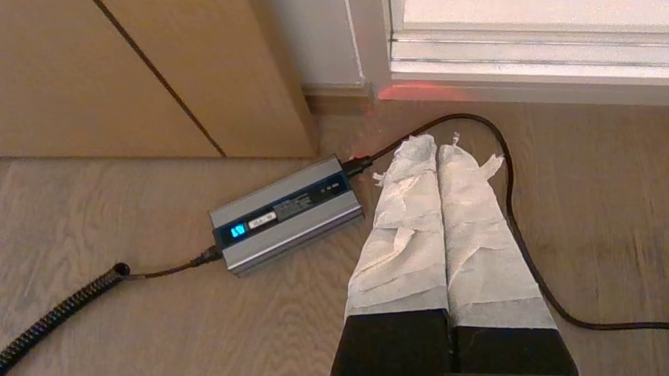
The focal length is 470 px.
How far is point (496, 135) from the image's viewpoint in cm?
75.7

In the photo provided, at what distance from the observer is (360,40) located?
2.262ft

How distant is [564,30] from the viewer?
28.89 inches

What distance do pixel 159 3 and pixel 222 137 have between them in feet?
0.897

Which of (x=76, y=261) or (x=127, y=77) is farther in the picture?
(x=76, y=261)

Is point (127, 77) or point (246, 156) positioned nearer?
point (127, 77)

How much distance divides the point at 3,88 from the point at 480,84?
0.680 metres

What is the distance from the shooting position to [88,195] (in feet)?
2.782

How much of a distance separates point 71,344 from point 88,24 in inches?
18.81

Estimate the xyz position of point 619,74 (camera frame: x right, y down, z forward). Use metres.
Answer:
(0.450, -0.179, 0.696)

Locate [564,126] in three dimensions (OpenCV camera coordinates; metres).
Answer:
(0.383, -0.103, 0.747)

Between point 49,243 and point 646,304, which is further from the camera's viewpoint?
point 49,243

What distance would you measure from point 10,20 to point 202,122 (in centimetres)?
24.3

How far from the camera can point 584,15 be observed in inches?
29.00

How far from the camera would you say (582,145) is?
730mm

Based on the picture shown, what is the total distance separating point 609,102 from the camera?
747 mm

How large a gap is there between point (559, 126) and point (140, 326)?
72.9 cm

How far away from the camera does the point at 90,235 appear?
0.817m

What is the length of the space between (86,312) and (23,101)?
32.0 centimetres

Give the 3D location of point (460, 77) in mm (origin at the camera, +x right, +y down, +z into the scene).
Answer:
(207, -182, 751)

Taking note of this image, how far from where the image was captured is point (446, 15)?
2.556ft
